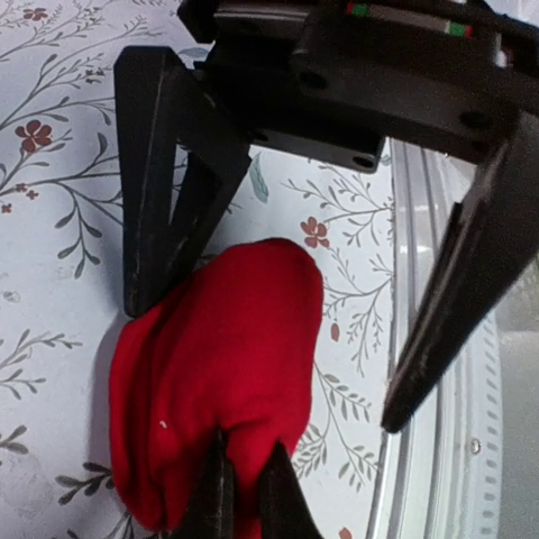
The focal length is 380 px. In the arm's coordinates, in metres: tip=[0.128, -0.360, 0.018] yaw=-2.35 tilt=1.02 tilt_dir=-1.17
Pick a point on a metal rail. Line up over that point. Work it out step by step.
Metal rail: pixel (439, 482)
Spot straight below the gripper: (209, 455)
Offset right in the image ≈ 0.129 m
Offset up in the image ≈ -0.026 m
Image right, in the arm's axes = (cos(yaw), sin(yaw)) = (cos(-2.35), sin(-2.35)) = (-0.703, -0.711)
Image up, in the arm's axes = (-sin(yaw), cos(yaw)) = (0.711, -0.703)
Move = offset right · image right + offset up · image up = 0.129 · (-0.703, -0.711) + (-0.026) · (0.711, -0.703) = (-0.109, -0.073) m
Goal = tip + move = (0.128, -0.360) + (-0.109, -0.073) = (0.019, -0.433) m
Length of the move = √((-0.109)² + (-0.073)²) = 0.131 m
Lined up before the move (within 0.02 m)? 0.131 ≥ 0.02, so no
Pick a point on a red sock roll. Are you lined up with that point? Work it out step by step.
Red sock roll: pixel (215, 370)
Spot straight below the gripper: (209, 455)
Offset right in the image ≈ -0.014 m
Offset up in the image ≈ 0.021 m
Image right, in the arm's axes = (cos(yaw), sin(yaw)) = (cos(-2.35), sin(-2.35)) = (-0.703, -0.711)
Image up, in the arm's axes = (-sin(yaw), cos(yaw)) = (0.711, -0.703)
Move = offset right · image right + offset up · image up = -0.014 · (-0.703, -0.711) + 0.021 · (0.711, -0.703) = (0.025, -0.005) m
Goal = tip + move = (0.128, -0.360) + (0.025, -0.005) = (0.153, -0.365) m
Length of the move = √(0.025² + (-0.005)²) = 0.025 m
Lined up (within 0.02 m)? 0.025 ≥ 0.02, so no
